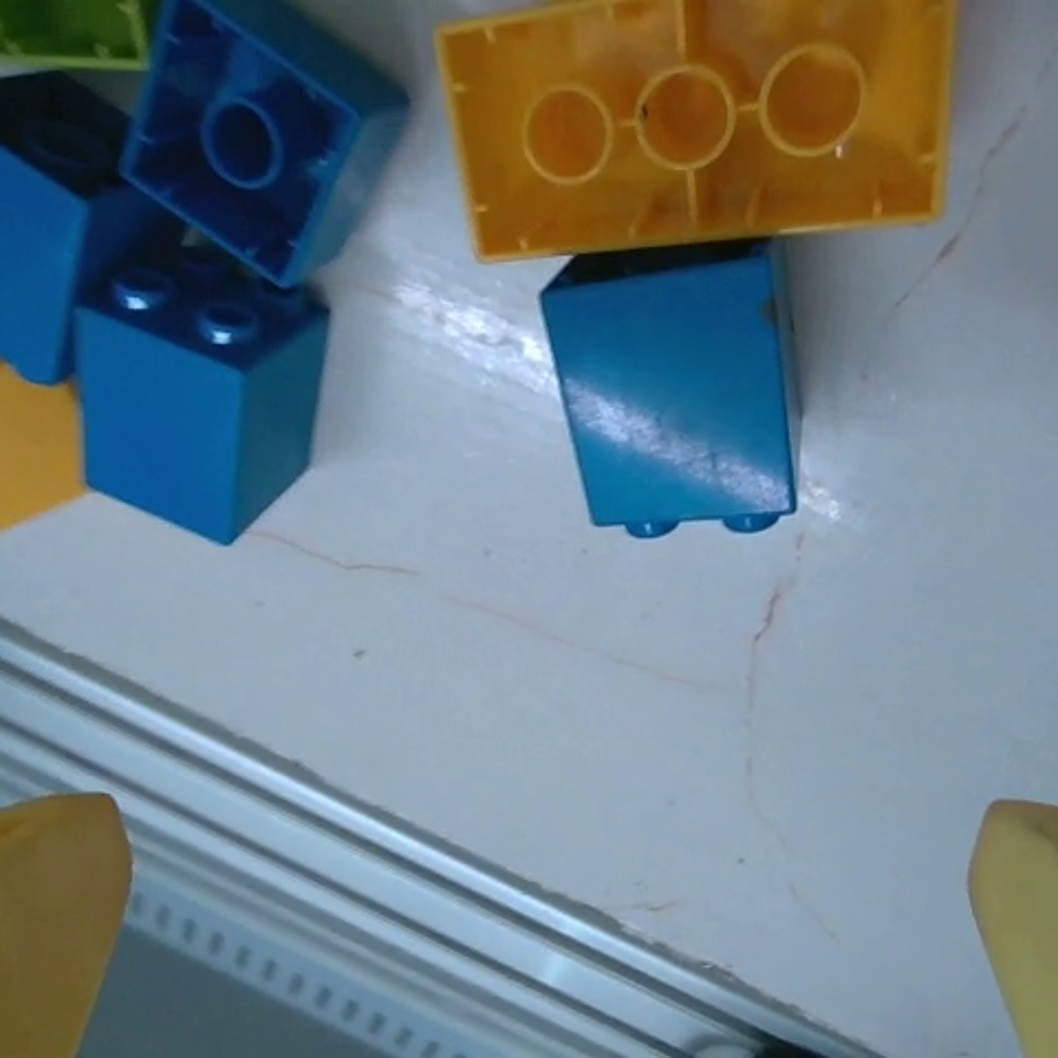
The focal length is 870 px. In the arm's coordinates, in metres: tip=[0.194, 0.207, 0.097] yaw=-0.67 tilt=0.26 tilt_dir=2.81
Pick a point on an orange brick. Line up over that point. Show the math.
Orange brick: pixel (695, 115)
Spot straight below the gripper: (639, 550)
Error right in the image ≈ 0.002 m
Error up in the image ≈ 0.064 m
Image right, in the arm's axes = (cos(yaw), sin(yaw)) = (cos(-0.67), sin(-0.67)) = (0.784, -0.621)
Image up, in the arm's axes = (-sin(yaw), cos(yaw)) = (0.621, 0.784)
Move = error right · image right + error up · image up = 0.002 · (0.784, -0.621) + 0.064 · (0.621, 0.784) = (0.041, 0.049) m
Target = tip + move = (0.194, 0.207) + (0.041, 0.049) = (0.235, 0.256) m
Distance to move = √(0.041² + 0.049²) = 0.064 m
Lined up already (within 0.02 m)? 0.064 ≥ 0.02, so no
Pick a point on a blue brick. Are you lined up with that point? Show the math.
Blue brick: pixel (677, 384)
Spot straight below the gripper: (639, 550)
Error right in the image ≈ 0.004 m
Error up in the image ≈ 0.032 m
Image right, in the arm's axes = (cos(yaw), sin(yaw)) = (cos(-0.67), sin(-0.67)) = (0.784, -0.621)
Image up, in the arm's axes = (-sin(yaw), cos(yaw)) = (0.621, 0.784)
Move = error right · image right + error up · image up = 0.004 · (0.784, -0.621) + 0.032 · (0.621, 0.784) = (0.023, 0.023) m
Target = tip + move = (0.194, 0.207) + (0.023, 0.023) = (0.217, 0.230) m
Distance to move = √(0.023² + 0.023²) = 0.033 m
Lined up (within 0.02 m)? 0.033 ≥ 0.02, so no
